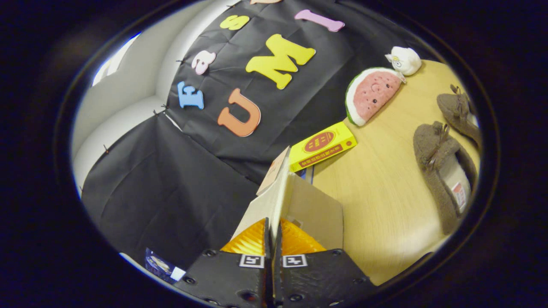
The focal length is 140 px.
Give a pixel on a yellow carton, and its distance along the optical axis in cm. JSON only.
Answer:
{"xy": [323, 146], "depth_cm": 45.4}

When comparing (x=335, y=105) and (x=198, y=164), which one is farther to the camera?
(x=198, y=164)

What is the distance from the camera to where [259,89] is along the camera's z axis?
2.436 ft

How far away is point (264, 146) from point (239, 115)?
11.68 inches

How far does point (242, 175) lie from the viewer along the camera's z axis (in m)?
1.084

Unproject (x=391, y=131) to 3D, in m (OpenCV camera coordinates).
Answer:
(0.314, -0.077, 0.279)

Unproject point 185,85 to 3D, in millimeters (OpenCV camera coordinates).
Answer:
(-802, -695, 824)

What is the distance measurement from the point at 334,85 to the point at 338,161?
1.648ft

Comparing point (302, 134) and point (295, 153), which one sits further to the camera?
point (302, 134)

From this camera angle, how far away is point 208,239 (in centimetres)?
65.8

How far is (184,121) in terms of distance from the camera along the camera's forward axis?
1016 mm

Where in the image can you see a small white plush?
[404, 60]

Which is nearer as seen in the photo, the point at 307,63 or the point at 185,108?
the point at 307,63

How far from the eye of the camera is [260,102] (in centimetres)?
79.0

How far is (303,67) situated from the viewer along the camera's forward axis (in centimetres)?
60.0

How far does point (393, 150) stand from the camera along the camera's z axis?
0.793ft

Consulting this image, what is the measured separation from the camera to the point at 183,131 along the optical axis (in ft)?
3.390

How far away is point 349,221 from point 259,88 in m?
0.853

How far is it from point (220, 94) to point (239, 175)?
0.727 m

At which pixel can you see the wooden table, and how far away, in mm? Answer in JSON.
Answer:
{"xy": [385, 192], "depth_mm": 200}

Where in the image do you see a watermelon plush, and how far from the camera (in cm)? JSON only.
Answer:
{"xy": [371, 95], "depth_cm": 33.8}
